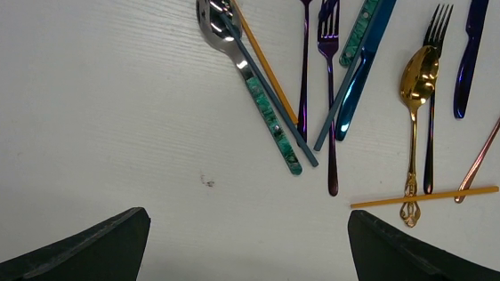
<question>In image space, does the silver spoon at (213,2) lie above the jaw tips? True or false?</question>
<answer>true</answer>
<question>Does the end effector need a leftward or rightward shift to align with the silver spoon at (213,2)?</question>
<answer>left</answer>
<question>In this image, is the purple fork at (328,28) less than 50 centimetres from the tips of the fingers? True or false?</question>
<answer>true</answer>
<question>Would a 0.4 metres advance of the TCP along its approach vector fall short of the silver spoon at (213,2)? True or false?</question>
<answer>false</answer>
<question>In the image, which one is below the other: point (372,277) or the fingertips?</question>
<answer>point (372,277)</answer>
